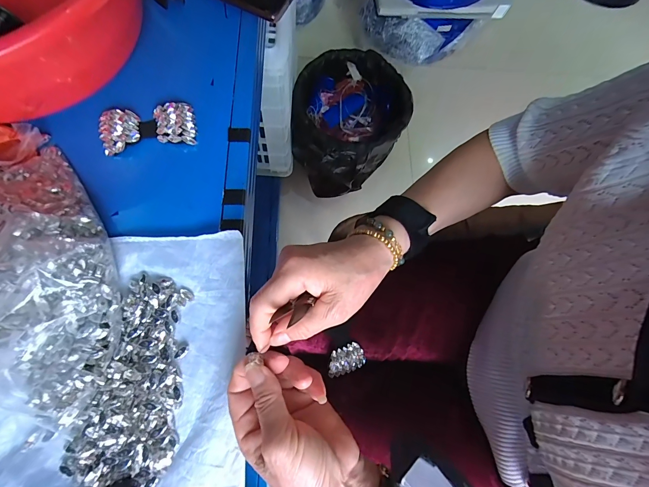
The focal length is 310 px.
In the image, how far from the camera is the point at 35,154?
0.294 meters

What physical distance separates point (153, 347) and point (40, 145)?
22.9 centimetres

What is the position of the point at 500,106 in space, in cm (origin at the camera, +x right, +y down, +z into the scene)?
(86.8, -67.5, 151.2)

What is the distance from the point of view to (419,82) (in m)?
1.251

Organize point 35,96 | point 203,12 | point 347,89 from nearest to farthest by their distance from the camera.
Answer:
point 35,96
point 203,12
point 347,89

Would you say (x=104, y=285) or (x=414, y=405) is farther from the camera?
(x=414, y=405)

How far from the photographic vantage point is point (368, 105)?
86.1cm

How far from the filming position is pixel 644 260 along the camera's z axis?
186 millimetres

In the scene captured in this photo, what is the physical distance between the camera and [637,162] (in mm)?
182

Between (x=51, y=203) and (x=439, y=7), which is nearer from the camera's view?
(x=51, y=203)

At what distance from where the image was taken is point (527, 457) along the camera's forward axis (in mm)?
285

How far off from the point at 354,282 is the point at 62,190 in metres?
0.271

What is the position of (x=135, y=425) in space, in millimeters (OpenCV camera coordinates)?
(-148, 143, 241)

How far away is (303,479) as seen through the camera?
0.192 meters

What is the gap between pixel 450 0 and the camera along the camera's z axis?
38.47 inches

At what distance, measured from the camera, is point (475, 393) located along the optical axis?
1.146 feet

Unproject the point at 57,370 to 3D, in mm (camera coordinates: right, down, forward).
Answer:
(-202, 97, 233)

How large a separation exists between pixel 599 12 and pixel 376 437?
2.034m

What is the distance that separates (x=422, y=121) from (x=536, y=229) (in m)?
1.132

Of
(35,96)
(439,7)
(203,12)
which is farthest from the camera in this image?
(439,7)

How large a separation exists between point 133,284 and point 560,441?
0.349m

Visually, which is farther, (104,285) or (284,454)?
(104,285)

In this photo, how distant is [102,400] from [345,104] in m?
0.827
